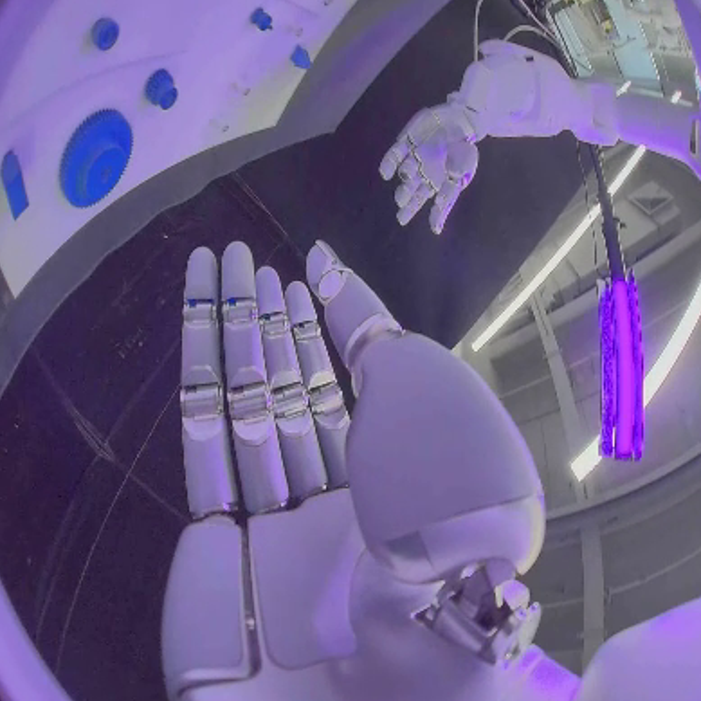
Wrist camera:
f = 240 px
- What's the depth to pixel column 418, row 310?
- 117.0 centimetres
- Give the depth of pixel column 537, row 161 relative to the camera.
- 84.3 centimetres
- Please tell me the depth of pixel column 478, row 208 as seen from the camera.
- 96.2 centimetres
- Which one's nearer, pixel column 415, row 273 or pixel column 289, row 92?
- Pixel column 289, row 92
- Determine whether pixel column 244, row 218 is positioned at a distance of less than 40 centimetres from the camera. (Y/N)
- N
